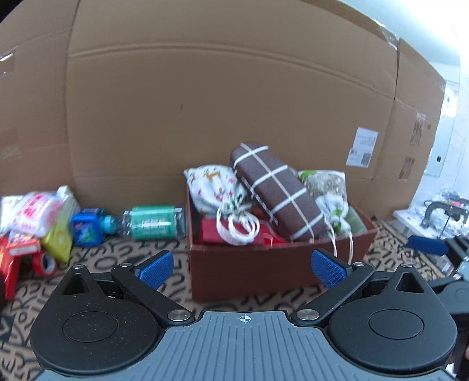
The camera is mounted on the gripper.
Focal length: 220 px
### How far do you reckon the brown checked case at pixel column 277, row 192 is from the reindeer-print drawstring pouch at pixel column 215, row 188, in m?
0.076m

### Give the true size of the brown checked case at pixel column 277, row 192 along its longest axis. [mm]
156mm

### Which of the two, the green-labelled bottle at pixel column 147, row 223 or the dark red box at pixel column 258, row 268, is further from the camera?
the green-labelled bottle

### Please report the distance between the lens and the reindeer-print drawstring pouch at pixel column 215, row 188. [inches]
10.6in

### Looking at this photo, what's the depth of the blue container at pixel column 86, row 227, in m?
0.305m

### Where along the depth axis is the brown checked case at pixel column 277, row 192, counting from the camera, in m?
0.264m

